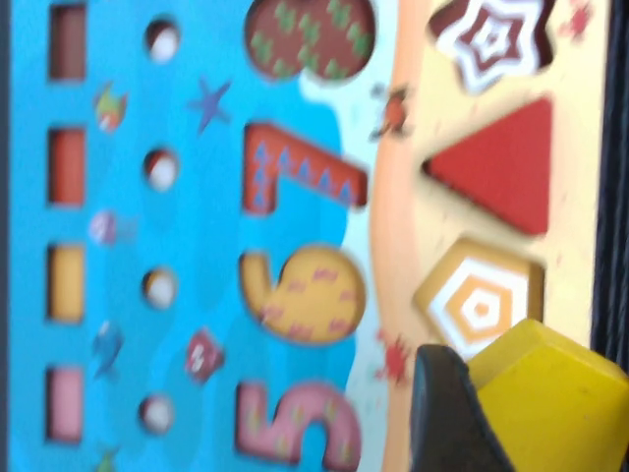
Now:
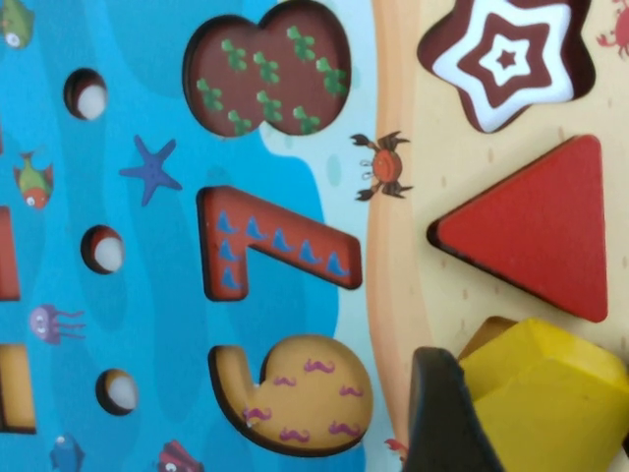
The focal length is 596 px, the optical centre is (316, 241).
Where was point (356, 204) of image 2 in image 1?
[368, 141]
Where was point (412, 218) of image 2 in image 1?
[411, 155]
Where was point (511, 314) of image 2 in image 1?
[478, 233]
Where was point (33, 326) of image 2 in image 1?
[93, 230]
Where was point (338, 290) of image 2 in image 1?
[347, 211]
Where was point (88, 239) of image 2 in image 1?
[149, 158]
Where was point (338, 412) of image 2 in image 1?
[337, 312]
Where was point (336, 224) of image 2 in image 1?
[351, 157]
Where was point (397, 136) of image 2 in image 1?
[406, 89]
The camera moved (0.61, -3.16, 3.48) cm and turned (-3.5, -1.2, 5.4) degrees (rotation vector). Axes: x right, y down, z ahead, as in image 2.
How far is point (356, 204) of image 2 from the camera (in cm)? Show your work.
In image 1: (368, 141)
Lens distortion: small
With the camera's turn undone = (368, 141) rotated by (3.5, 1.2, -5.4) degrees = (370, 98)
Disparity in y = 98 − 204 = -106 px
Pixels from centre = 98 − 241 = -143 px
Depth = (focal length × move down − pixels from centre × move ahead) ÷ disparity = (596 × (-3.16) − (-143) × 3.48) ÷ (-106) = (-1883.36 − (-497.64)) ÷ (-106) = -1385.72 ÷ (-106) = 13.1 cm
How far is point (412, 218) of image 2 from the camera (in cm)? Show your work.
In image 1: (411, 155)
Lens distortion: small
With the camera's turn undone = (411, 155) rotated by (3.5, 1.2, -5.4) degrees = (415, 108)
Disparity in y = 108 − 218 = -110 px
Pixels from centre = 108 − 241 = -133 px
Depth = (focal length × move down − pixels from centre × move ahead) ÷ disparity = (596 × (-3.16) − (-133) × 3.48) ÷ (-110) = (-1883.36 − (-462.84)) ÷ (-110) = -1420.52 ÷ (-110) = 12.9 cm
